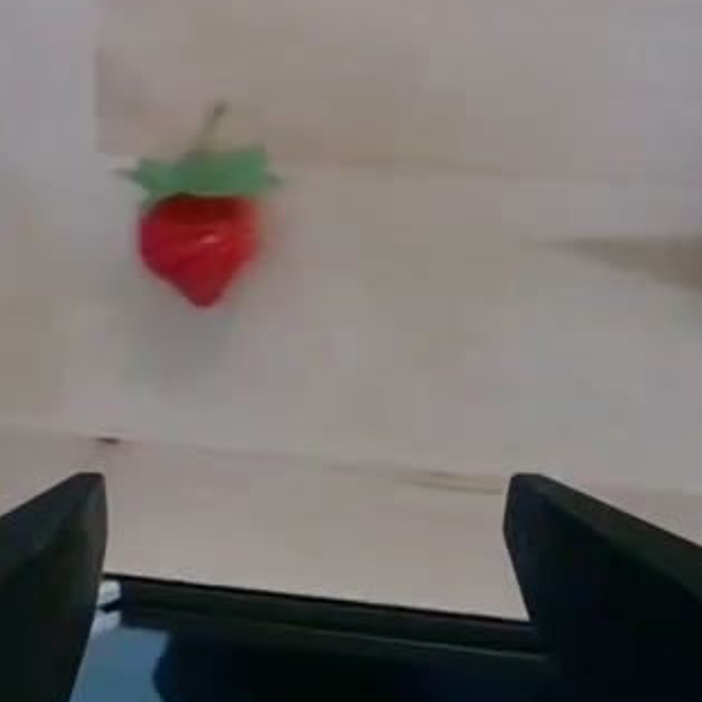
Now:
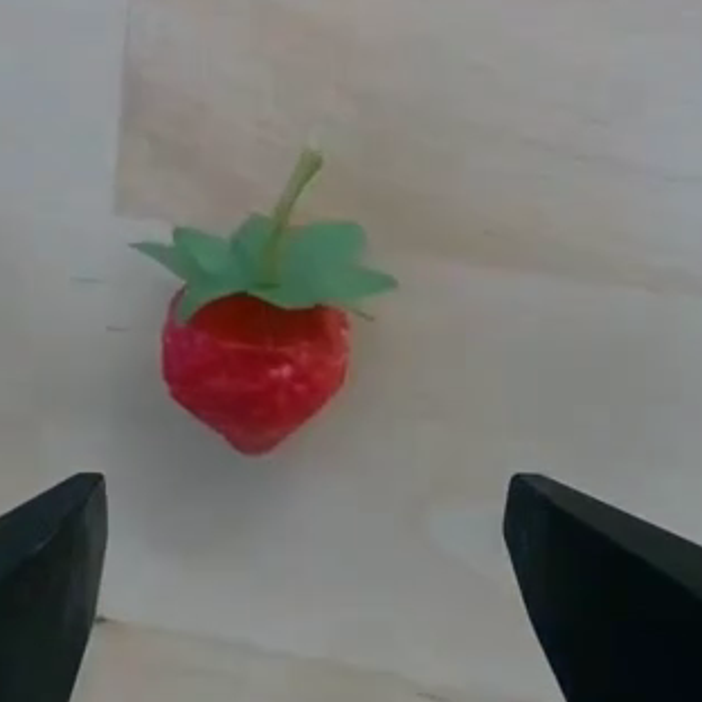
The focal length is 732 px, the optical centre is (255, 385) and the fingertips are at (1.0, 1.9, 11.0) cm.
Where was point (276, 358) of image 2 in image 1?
[206, 233]
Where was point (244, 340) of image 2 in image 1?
[183, 223]
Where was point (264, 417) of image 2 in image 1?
[204, 274]
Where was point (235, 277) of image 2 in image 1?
[176, 184]
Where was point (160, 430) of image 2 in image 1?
[137, 297]
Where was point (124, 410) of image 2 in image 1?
[112, 285]
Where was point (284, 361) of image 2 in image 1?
[211, 234]
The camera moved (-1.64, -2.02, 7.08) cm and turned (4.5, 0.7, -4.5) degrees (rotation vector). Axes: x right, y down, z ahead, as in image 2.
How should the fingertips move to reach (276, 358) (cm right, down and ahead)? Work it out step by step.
Same point in image 1: (206, 233)
Lens distortion: small
With the camera's turn undone = (206, 233) rotated by (-4.5, -0.7, 4.5) degrees = (207, 288)
Disparity in y = 288 − 358 = -70 px
Pixels from centre = 288 − 385 = -97 px
Depth = (focal length × move down − pixels from centre × move ahead) / disparity = (732 × (-2.02) − (-97) × 7.08) / (-70) = (-1478.64 − (-686.76)) / (-70) = -791.88 / (-70) = 11.3 cm
Right of the camera = (x − centre x) × depth / focal length = (276 − 255) × 11.3 / 732 = 0.3 cm
Down from the camera = (y − centre y) × depth / focal length = (358 − 385) × 11.3 / 732 = -0.4 cm
From the fingertips = (right, down, depth) − fingertips = (0.3, -0.4, 11.3) − (1.0, 1.9, 11.0) = (-0.7, -2.3, 0.3) cm
Would closing now pinch that exact spot? no
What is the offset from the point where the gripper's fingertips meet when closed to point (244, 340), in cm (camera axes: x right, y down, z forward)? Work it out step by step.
Same point in image 1: (183, 223)
Lens distortion: small
With the camera's turn undone = (183, 223) rotated by (-4.5, -0.7, 4.5) degrees = (186, 277)
Disparity in y = 277 − 340 = -63 px
Pixels from centre = 277 − 385 = -108 px
Depth = (focal length × move down − pixels from centre × move ahead) / disparity = (732 × (-2.02) − (-108) × 7.08) / (-63) = (-1478.64 − (-764.64)) / (-63) = -714 / (-63) = 11.3 cm
Right of the camera = (x − centre x) × depth / focal length = (244 − 255) × 11.3 / 732 = -0.2 cm
Down from the camera = (y − centre y) × depth / focal length = (340 − 385) × 11.3 / 732 = -0.7 cm
From the fingertips = (right, down, depth) − fingertips = (-0.2, -0.7, 11.3) − (1.0, 1.9, 11.0) = (-1.2, -2.6, 0.3) cm
Would closing now pinch that exact spot? no
